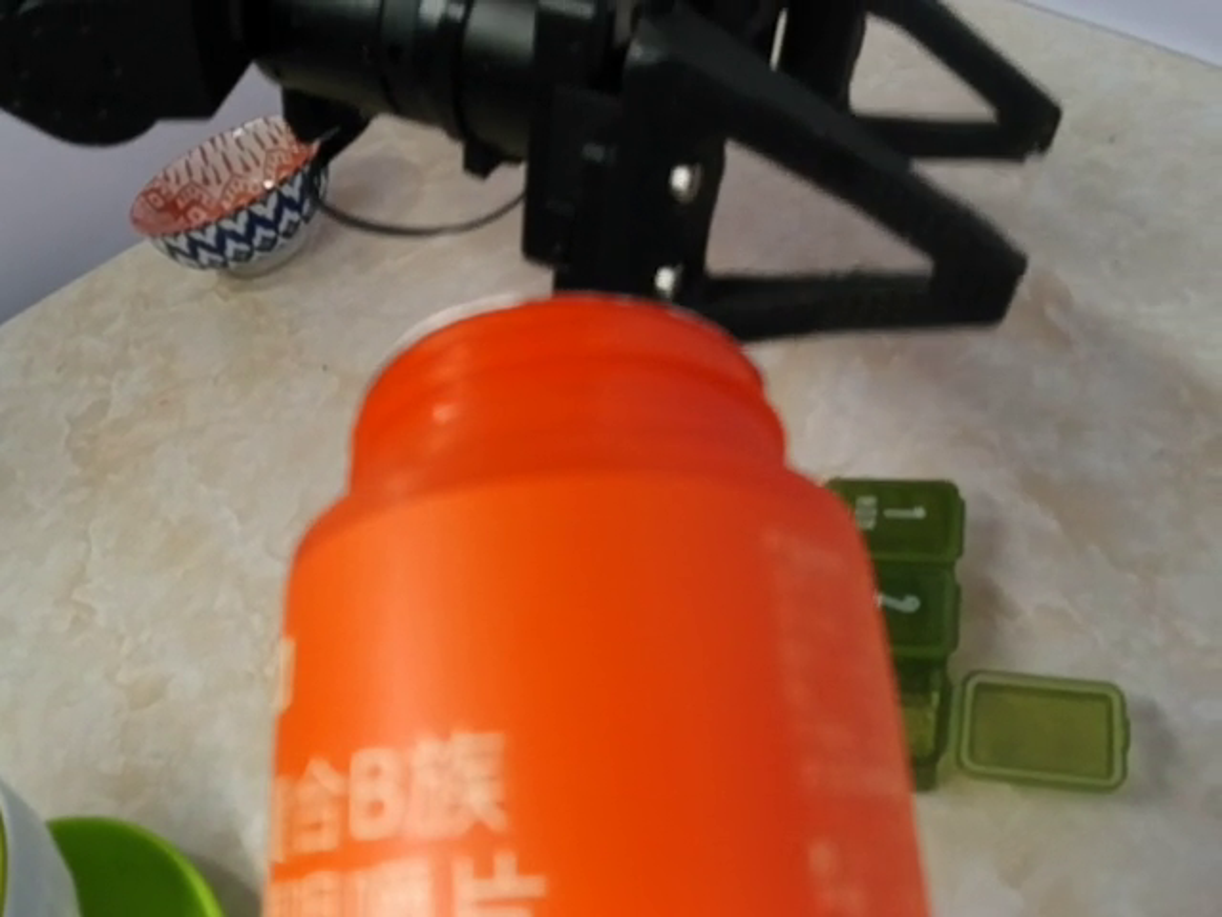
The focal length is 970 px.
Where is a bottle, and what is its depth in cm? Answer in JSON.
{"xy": [587, 679], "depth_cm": 5.7}
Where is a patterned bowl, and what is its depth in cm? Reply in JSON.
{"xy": [252, 201], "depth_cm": 45.9}
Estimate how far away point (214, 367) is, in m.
0.46
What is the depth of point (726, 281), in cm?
18.8
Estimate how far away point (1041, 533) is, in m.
0.28
